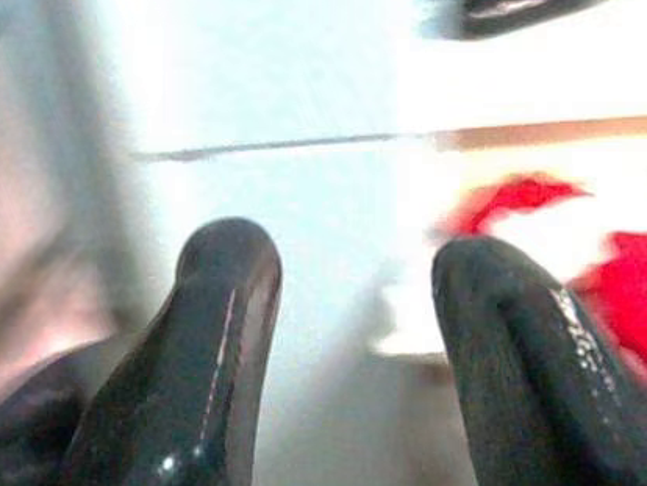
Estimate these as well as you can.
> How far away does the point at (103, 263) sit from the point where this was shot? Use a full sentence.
The distance from the camera to the point at (103, 263) comes out to 29.5 cm.
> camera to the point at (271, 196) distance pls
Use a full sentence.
The picture puts the point at (271, 196) at a depth of 28.8 cm.
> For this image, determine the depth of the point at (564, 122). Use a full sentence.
Seen from the camera, the point at (564, 122) lies at a depth of 52.2 cm.
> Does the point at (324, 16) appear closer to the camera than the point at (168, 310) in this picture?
no
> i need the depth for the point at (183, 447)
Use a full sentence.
From where the picture was taken, the point at (183, 447) is about 5.8 cm away.
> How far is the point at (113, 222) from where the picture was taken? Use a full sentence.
Relative to the camera, the point at (113, 222) sits at a depth of 28.3 cm.
